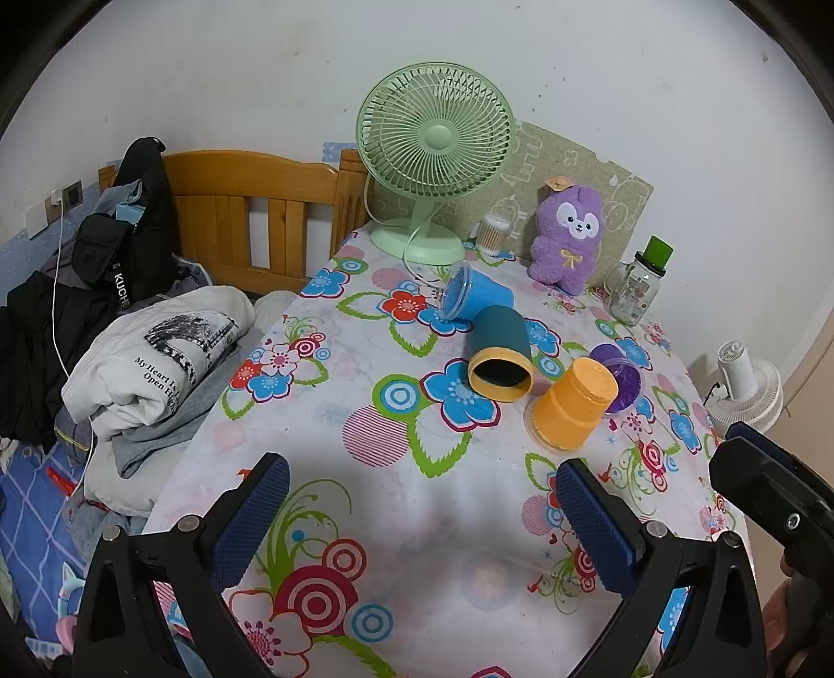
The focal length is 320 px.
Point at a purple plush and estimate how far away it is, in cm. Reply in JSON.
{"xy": [566, 245], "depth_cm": 52.1}
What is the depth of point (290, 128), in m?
0.498
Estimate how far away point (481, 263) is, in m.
0.573
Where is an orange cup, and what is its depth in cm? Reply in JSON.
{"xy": [563, 418], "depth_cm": 27.0}
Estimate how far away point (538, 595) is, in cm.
18.6
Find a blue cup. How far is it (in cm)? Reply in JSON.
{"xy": [470, 290], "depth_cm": 37.0}
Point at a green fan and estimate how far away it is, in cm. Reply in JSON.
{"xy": [436, 128], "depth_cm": 33.0}
